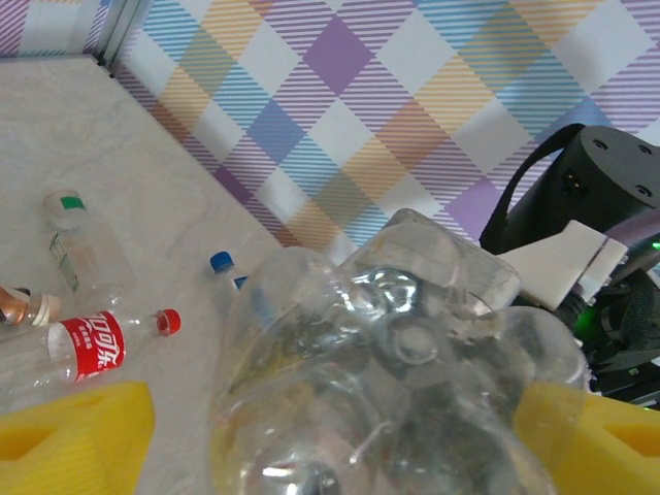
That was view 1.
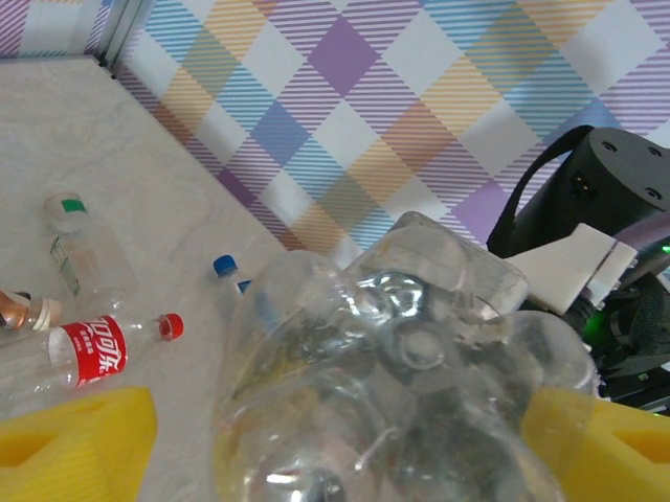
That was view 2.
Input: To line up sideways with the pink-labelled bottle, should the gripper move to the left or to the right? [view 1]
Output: Left
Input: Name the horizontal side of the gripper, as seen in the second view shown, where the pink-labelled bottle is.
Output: Left
